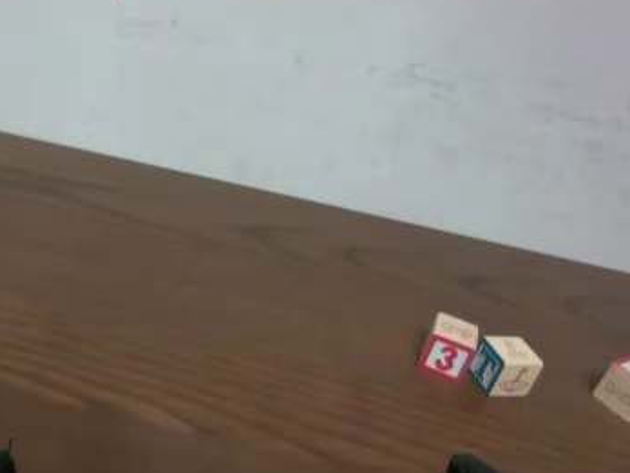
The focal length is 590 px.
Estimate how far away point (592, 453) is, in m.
0.362
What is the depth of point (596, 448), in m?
0.368
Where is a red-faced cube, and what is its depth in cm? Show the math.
Location: (449, 348)
Edges: (439, 373), (461, 320)
Span in pixels = √((461 − 439)² + (373 − 320)²) = 57 px
Real span ≈ 4.0 cm
Depth = focal length × real span / span in pixels = 590 × 4.0 / 57 = 41.4 cm
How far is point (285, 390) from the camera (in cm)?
36.4
